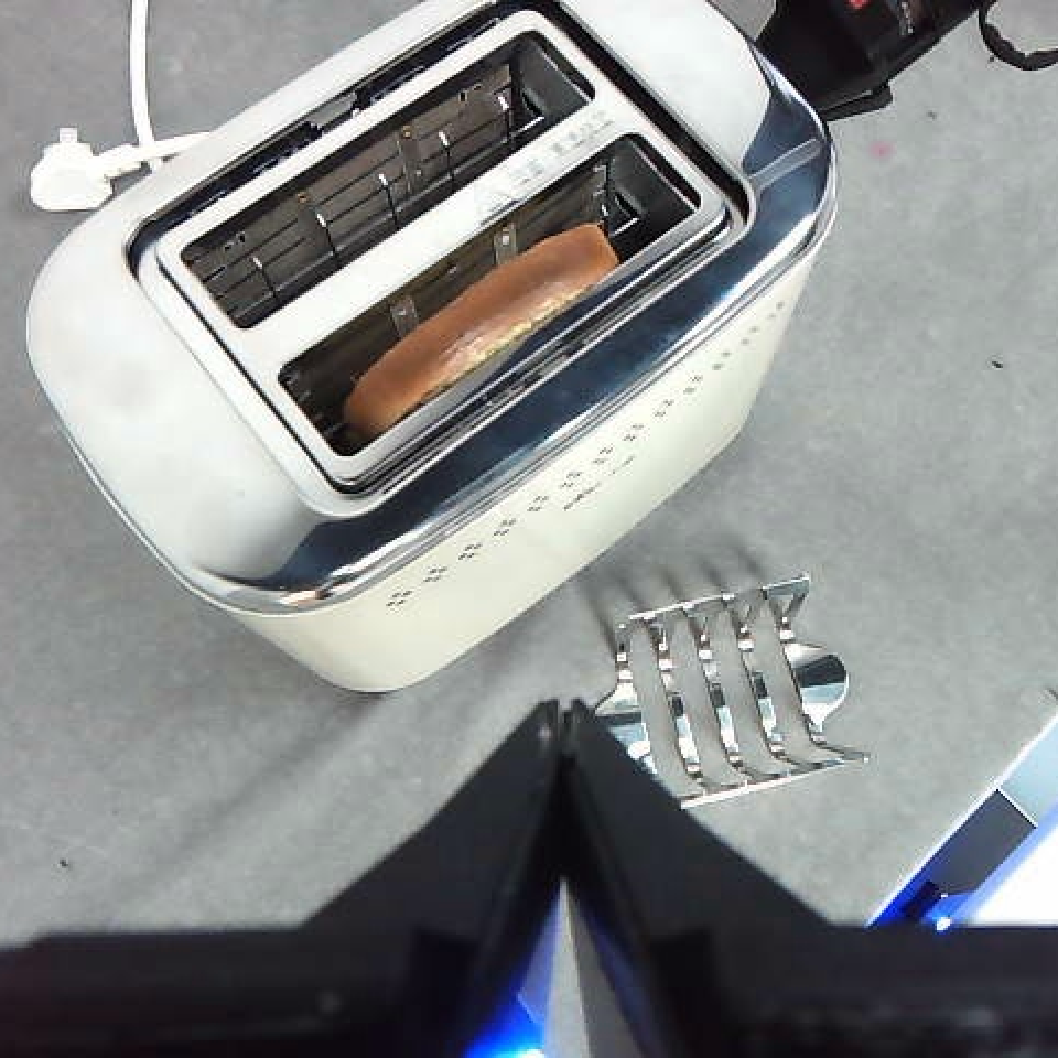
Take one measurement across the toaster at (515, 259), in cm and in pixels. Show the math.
Real size: about 24.5 cm
Edges: (139, 537), (774, 69)
Size in pixels = sqrt((774 - 139)^2 + (537 - 69)^2) = 789 px
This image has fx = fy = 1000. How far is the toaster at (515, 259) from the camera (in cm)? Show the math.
Depth = focal length * real size / size in pixels = 1000 * 24.5 / 789 = 31.1 cm
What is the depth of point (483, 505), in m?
0.290
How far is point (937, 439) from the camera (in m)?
0.483
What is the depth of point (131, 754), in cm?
44.0
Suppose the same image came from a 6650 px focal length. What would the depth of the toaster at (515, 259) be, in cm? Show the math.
Depth = focal length * real size / size in pixels = 6650 * 24.5 / 789 = 206.5 cm
